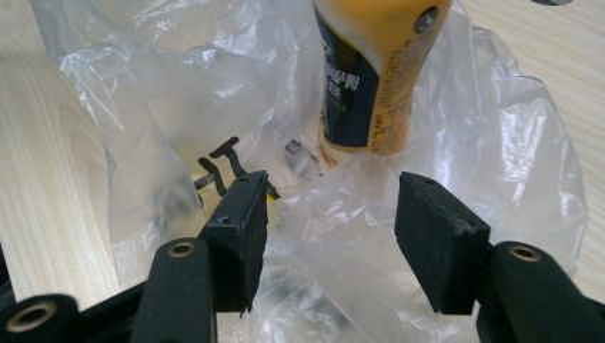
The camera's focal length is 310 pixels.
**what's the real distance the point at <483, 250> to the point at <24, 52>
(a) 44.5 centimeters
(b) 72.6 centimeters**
(a)

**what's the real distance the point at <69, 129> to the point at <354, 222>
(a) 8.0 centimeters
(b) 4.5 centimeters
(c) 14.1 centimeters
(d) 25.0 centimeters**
(d)

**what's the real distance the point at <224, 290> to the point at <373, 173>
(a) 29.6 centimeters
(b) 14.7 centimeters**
(b)

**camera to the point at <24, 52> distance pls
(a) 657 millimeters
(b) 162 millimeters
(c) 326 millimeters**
(c)

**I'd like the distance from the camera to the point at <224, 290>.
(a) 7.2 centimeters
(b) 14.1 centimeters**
(a)

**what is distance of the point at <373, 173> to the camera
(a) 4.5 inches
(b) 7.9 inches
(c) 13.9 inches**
(b)

